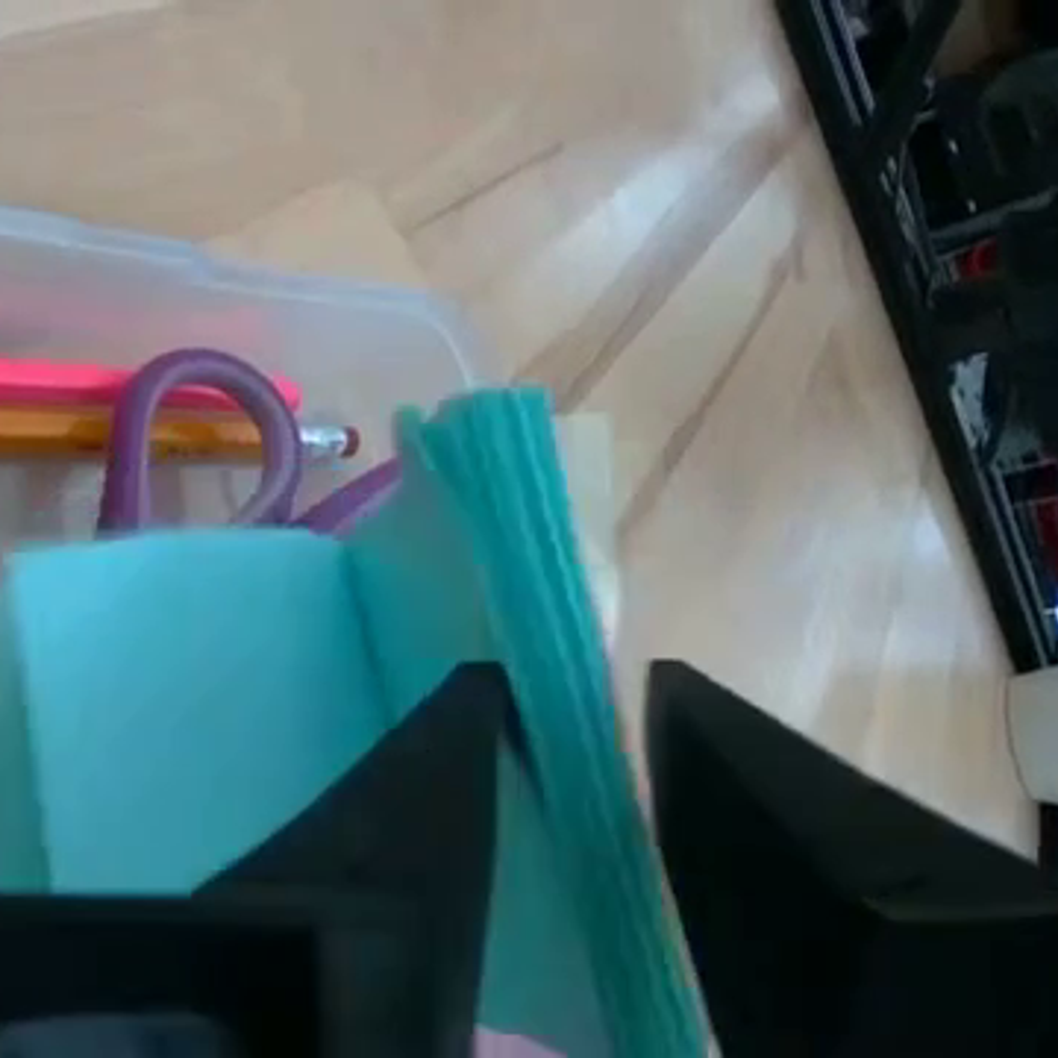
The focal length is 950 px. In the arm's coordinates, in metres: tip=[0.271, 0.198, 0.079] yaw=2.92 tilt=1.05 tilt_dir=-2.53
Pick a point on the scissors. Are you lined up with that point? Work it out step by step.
Scissors: at (207, 421)
Spot straight below the gripper: (357, 723)
Offset right in the image ≈ 0.001 m
Offset up in the image ≈ 0.062 m
Image right, in the arm's axes = (cos(yaw), sin(yaw)) = (cos(2.92), sin(2.92)) = (-0.976, 0.220)
Image up, in the arm's axes = (-sin(yaw), cos(yaw)) = (-0.220, -0.976)
Move = offset right · image right + offset up · image up = 0.001 · (-0.976, 0.220) + 0.062 · (-0.220, -0.976) = (-0.015, -0.060) m
New position = tip + move = (0.271, 0.198) + (-0.015, -0.060) = (0.256, 0.138) m
Length of the move = √((-0.015)² + (-0.060)²) = 0.062 m
Lined up (within 0.02 m)? 0.062 ≥ 0.02, so no
